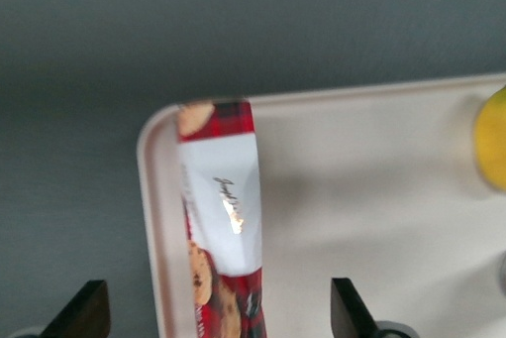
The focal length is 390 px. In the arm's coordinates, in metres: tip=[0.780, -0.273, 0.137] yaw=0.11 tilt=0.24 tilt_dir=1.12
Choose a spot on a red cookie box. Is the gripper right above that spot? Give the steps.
Red cookie box: at (223, 242)
Spot straight below the gripper: (212, 258)
Offset right in the picture ≈ 0.006 m
Offset up in the picture ≈ 0.009 m
Picture right, in the arm's axes = (cos(yaw), sin(yaw)) = (cos(0.11), sin(0.11)) = (0.994, 0.110)
Picture up, in the arm's axes = (-sin(yaw), cos(yaw)) = (-0.110, 0.994)
Move = offset right × picture right + offset up × picture up = 0.006 × (0.994, 0.110) + 0.009 × (-0.110, 0.994) = (0.005, 0.010) m
Target = tip + move = (0.780, -0.273) + (0.005, 0.010) = (0.785, -0.263) m
Distance to move = √(0.005² + 0.010²) = 0.011 m
Lined up (within 0.02 m)? 0.011 < 0.02, so yes
